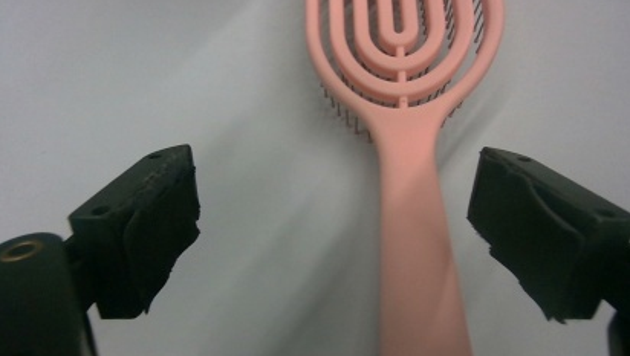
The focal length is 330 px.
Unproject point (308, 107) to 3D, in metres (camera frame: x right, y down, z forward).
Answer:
(-0.003, -0.033, 0.154)

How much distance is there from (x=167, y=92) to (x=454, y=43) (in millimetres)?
128

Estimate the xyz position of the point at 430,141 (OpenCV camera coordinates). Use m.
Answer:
(0.042, -0.014, 0.122)

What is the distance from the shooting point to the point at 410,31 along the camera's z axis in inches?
5.11

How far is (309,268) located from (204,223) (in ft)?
0.156

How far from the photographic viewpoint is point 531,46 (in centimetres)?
16.6

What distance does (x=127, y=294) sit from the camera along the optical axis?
6.7 cm

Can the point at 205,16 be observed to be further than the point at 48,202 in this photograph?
Yes

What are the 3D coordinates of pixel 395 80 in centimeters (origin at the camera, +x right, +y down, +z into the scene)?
(3.2, -3.9, 13.1)

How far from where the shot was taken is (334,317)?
127mm

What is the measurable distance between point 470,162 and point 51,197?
0.183m

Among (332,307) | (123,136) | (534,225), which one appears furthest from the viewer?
(123,136)

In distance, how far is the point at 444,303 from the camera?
101mm

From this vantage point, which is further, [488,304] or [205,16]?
[205,16]

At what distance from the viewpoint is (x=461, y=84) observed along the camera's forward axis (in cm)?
12.6

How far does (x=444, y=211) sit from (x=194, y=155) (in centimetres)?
10.5

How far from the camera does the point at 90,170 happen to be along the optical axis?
145 mm

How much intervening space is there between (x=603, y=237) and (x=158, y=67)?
0.176 m

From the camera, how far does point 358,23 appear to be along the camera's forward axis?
132 millimetres

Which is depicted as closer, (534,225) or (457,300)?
(534,225)

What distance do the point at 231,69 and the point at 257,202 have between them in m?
0.068

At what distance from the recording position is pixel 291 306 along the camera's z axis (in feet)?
0.421

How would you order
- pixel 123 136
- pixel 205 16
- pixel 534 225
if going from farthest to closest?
pixel 205 16 → pixel 123 136 → pixel 534 225
